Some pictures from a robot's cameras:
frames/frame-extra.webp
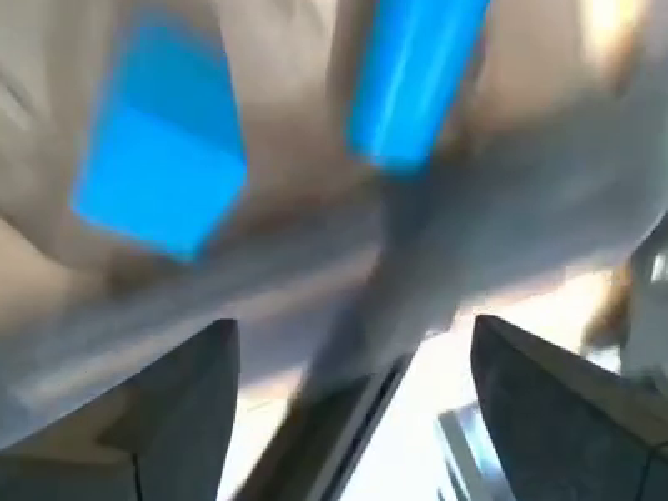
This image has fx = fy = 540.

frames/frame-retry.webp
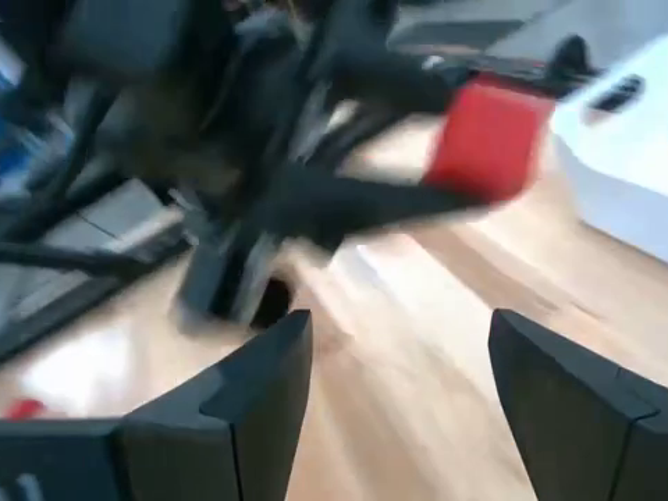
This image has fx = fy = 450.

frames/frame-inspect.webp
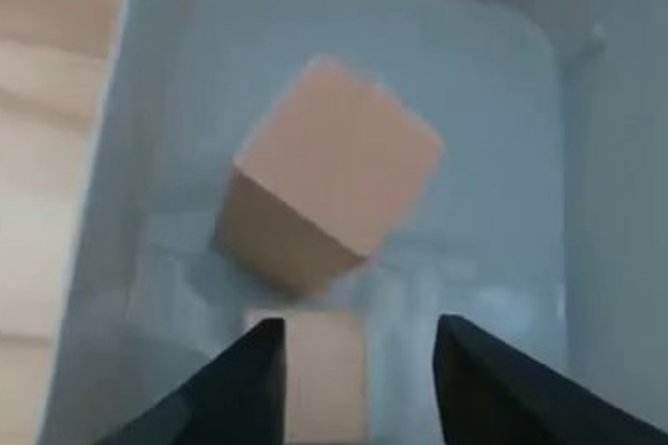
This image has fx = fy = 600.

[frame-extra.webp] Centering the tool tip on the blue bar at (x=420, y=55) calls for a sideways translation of 2 cm to the right.
